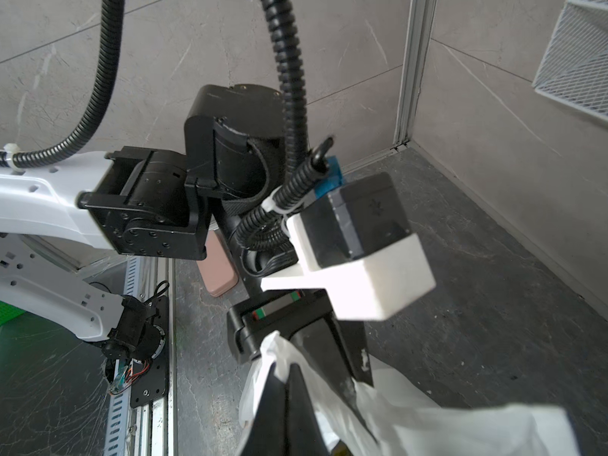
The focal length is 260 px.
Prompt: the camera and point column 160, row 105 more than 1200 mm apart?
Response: no

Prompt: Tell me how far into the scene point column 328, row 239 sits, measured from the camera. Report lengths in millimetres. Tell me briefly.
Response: The range from the camera to point column 328, row 239 is 94 mm.

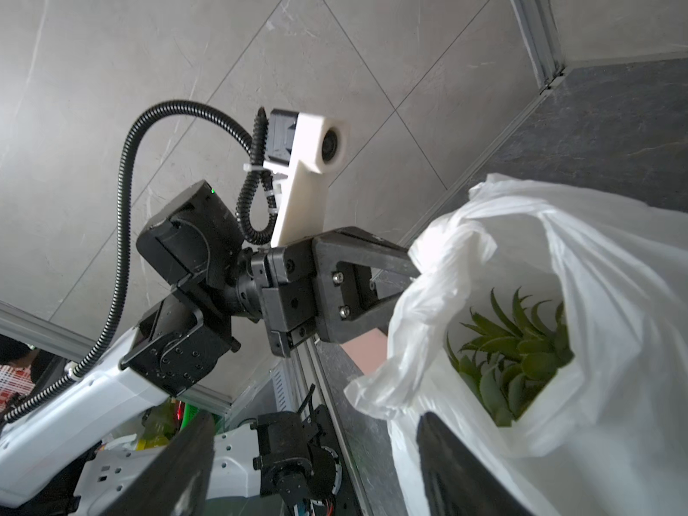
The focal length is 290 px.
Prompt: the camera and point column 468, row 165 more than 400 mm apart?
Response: yes

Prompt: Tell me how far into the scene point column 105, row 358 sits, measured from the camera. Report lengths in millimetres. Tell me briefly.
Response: The range from the camera to point column 105, row 358 is 239 mm.

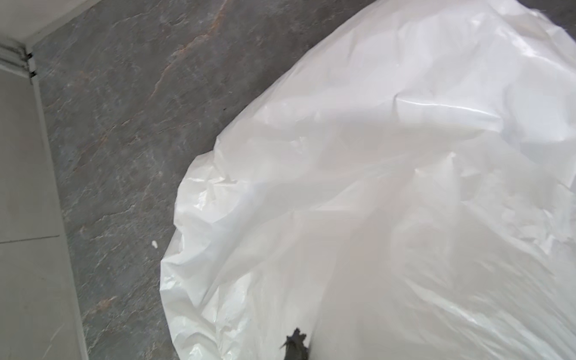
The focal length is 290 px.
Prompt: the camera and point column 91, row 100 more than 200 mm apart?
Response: yes

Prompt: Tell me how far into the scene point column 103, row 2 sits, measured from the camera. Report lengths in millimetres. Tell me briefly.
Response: The range from the camera to point column 103, row 2 is 428 mm.

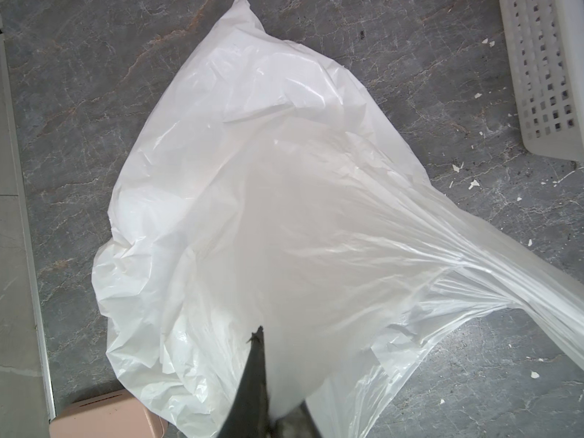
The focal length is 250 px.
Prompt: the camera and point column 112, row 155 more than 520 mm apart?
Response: no

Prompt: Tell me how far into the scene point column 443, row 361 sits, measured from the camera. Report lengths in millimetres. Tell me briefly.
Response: The range from the camera to point column 443, row 361 is 305 mm.

